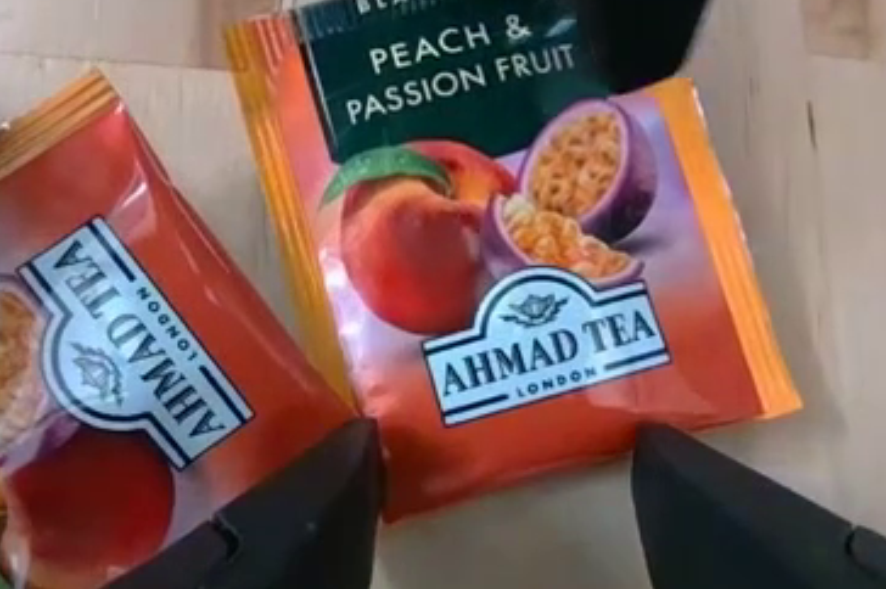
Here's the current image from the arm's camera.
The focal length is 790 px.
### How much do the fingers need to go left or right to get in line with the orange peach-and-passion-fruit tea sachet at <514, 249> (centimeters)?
Should be 0.1 cm left.

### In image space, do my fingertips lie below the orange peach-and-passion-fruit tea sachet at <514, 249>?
Yes.

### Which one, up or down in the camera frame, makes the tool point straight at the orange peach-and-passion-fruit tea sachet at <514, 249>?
Should be up.

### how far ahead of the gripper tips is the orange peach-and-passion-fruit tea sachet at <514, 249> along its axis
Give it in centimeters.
The orange peach-and-passion-fruit tea sachet at <514, 249>: 0.7 cm.

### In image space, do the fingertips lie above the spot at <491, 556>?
Yes.

